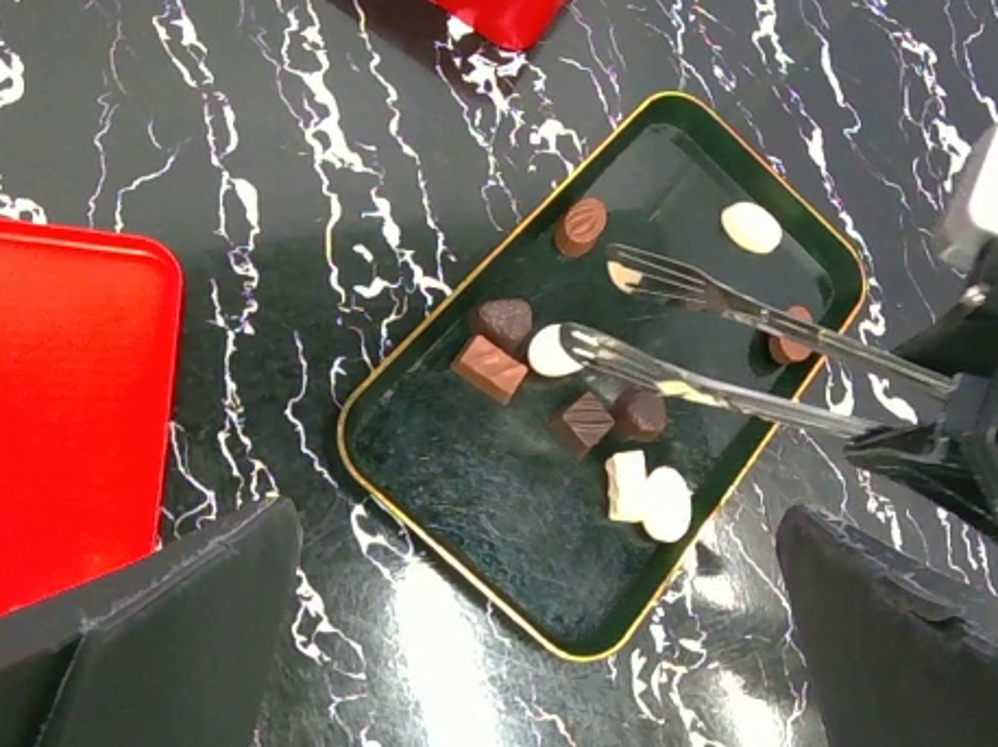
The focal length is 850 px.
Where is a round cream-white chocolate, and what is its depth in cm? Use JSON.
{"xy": [748, 223], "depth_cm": 52.4}
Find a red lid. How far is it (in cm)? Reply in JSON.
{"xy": [11, 343], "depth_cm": 38.5}
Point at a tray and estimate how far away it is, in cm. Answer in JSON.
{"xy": [476, 473], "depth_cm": 43.9}
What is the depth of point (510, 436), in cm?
44.9
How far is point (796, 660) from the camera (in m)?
0.48
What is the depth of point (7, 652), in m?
0.08
